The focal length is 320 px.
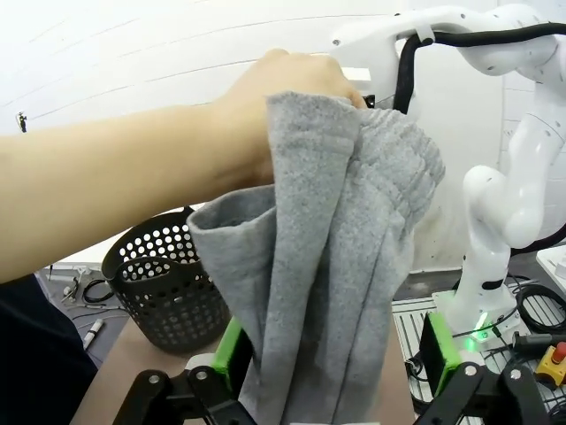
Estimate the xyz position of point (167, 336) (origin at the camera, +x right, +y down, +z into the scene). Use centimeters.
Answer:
(-21.0, 22.1, 53.4)

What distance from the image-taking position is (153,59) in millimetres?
1540

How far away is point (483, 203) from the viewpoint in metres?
0.560

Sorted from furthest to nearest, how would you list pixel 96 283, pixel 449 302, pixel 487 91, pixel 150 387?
pixel 96 283 → pixel 487 91 → pixel 449 302 → pixel 150 387

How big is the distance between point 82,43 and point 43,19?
17.23 inches

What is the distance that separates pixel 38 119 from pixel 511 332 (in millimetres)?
2706

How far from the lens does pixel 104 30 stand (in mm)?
1459

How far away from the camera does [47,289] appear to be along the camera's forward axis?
1.405 meters

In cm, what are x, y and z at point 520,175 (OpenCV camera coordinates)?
(45.3, -7.7, 48.5)

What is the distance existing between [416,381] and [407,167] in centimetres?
64.0

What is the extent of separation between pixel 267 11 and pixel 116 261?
4.748ft

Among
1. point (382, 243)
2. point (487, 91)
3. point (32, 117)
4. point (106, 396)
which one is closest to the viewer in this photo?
point (382, 243)

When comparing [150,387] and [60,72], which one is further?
[60,72]

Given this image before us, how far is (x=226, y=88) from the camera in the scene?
1587mm

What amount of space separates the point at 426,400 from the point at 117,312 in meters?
2.007

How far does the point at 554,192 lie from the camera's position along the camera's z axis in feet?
5.111

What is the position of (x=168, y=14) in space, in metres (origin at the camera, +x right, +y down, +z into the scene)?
(-0.620, -1.101, 1.431)

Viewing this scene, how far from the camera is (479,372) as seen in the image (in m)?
0.081

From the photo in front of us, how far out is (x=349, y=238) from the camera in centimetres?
10.5

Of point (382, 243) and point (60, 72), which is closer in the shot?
point (382, 243)

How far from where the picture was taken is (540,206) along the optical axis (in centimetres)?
46.5

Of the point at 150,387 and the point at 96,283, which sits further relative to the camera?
the point at 96,283

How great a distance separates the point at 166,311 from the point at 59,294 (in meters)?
2.293
